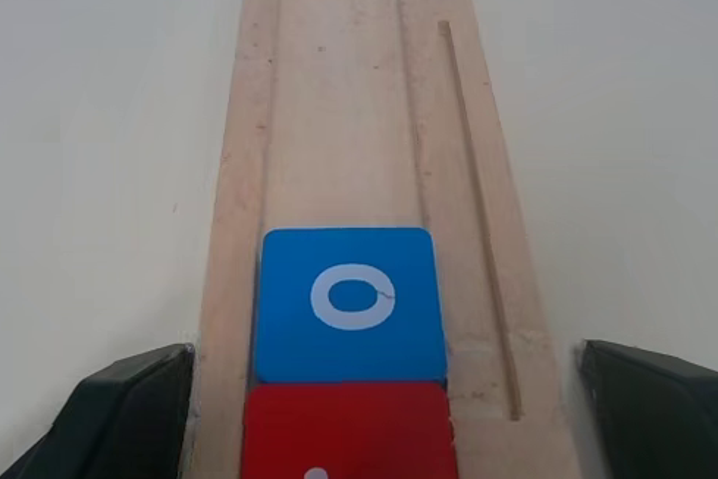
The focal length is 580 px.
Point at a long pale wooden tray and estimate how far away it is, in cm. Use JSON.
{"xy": [363, 119], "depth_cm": 13.7}
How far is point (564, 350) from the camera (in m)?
0.109
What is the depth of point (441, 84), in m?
0.140
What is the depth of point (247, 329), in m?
0.103
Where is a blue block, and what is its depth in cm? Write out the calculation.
Position in the image: (347, 299)
Endpoints: (257, 306), (439, 302)
Size in the image = √((439 − 257)² + (306 − 302)²) = 182 px
Real size ≈ 3.1 cm
Distance = focal length × real size ÷ size in the image = 580 × 3.1 ÷ 182 = 9.9 cm
